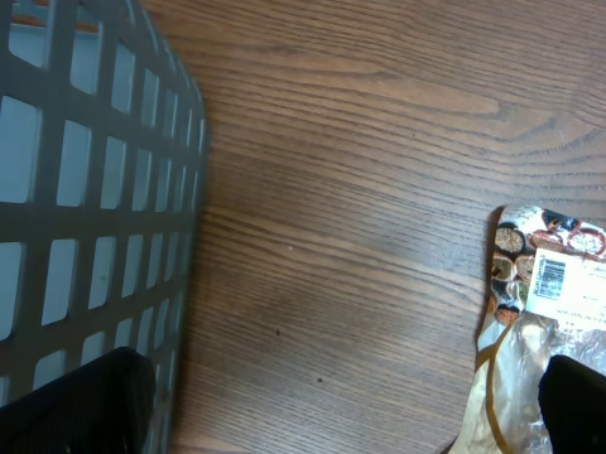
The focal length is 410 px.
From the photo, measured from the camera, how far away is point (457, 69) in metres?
0.28

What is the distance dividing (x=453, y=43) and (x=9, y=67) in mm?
264

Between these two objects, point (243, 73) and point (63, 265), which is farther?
point (243, 73)

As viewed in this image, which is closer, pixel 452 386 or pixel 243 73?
pixel 452 386

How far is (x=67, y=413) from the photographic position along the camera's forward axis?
74mm

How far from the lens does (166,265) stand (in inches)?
9.37

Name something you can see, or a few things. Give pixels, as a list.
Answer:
- grey mesh basket [49,189]

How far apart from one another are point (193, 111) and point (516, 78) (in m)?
0.22

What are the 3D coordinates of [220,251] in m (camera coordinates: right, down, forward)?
(-0.059, 0.018, 0.305)

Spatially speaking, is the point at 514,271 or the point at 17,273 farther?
the point at 514,271

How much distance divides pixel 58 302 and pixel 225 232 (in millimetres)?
168

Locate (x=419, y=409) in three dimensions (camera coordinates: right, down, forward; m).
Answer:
(0.082, 0.129, 0.281)

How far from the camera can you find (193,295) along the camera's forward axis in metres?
0.31

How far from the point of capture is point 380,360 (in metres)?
0.29

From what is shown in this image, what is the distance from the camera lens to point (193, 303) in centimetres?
30.8

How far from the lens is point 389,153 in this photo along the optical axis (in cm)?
28.6

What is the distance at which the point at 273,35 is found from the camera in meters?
0.30

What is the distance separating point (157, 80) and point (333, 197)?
0.14 meters
